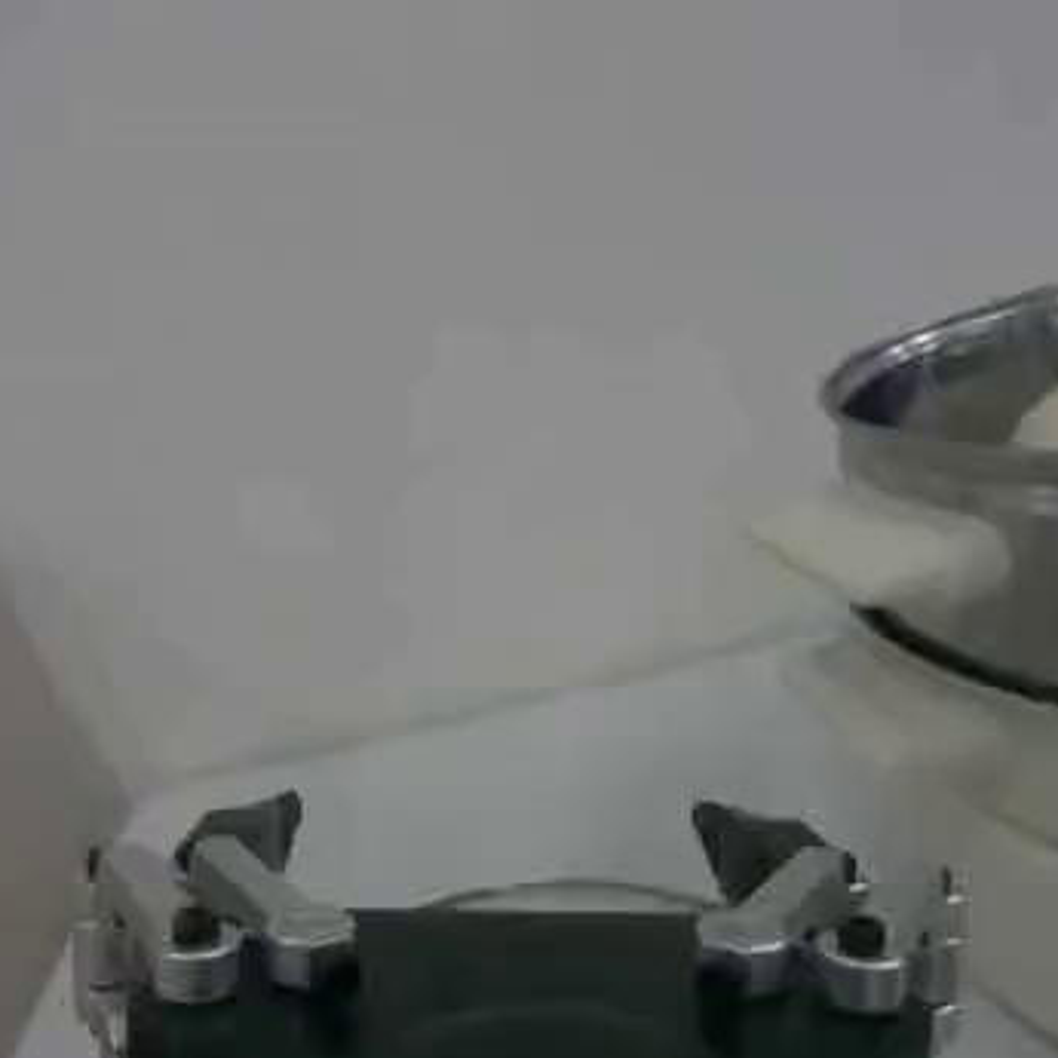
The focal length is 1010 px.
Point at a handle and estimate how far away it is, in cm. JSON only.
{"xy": [881, 550], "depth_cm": 30.3}
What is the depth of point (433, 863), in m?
0.548
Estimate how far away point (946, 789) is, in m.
0.357
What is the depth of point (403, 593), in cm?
67.0
